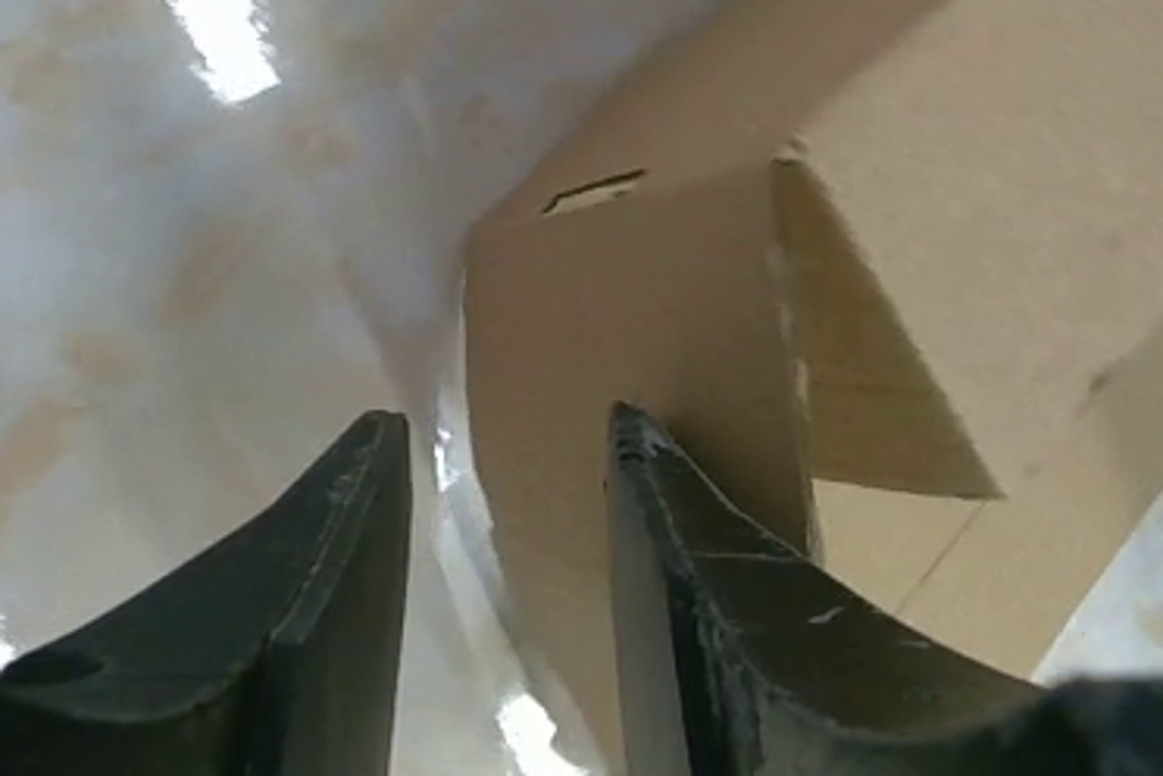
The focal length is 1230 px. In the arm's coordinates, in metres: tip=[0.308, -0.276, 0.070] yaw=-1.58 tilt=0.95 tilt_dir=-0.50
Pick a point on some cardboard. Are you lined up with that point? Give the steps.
Cardboard: at (901, 211)
Spot straight below the gripper: (323, 386)
Error right in the image ≈ 0.026 m
Error up in the image ≈ 0.028 m
Image right, in the arm's axes = (cos(yaw), sin(yaw)) = (cos(-1.58), sin(-1.58)) = (-0.009, -1.000)
Image up, in the arm's axes = (-sin(yaw), cos(yaw)) = (1.000, -0.009)
Move = error right · image right + error up · image up = 0.026 · (-0.009, -1.000) + 0.028 · (1.000, -0.009) = (0.028, -0.026) m
Goal = tip + move = (0.308, -0.276) + (0.028, -0.026) = (0.336, -0.302) m
Distance to move = √(0.028² + (-0.026)²) = 0.038 m
Lined up (within 0.02 m)? 0.038 ≥ 0.02, so no
